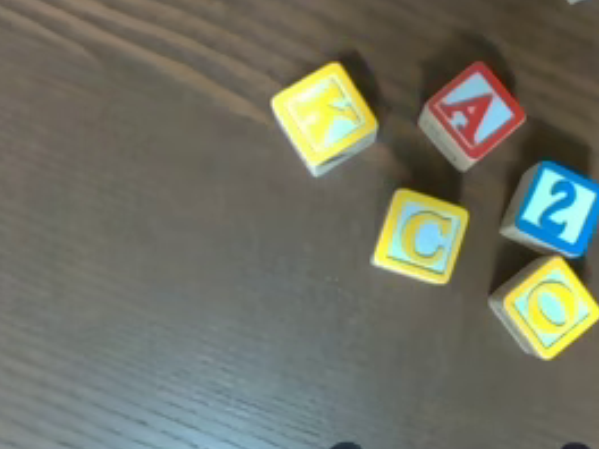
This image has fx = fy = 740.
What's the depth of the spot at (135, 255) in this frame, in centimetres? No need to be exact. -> 31 cm
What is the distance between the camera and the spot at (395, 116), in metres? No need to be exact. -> 0.31 m
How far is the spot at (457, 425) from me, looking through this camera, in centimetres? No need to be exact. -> 30 cm
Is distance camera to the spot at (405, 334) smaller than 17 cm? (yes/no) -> no
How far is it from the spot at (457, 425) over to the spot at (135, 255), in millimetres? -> 146 mm
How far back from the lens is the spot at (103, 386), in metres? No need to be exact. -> 0.31 m
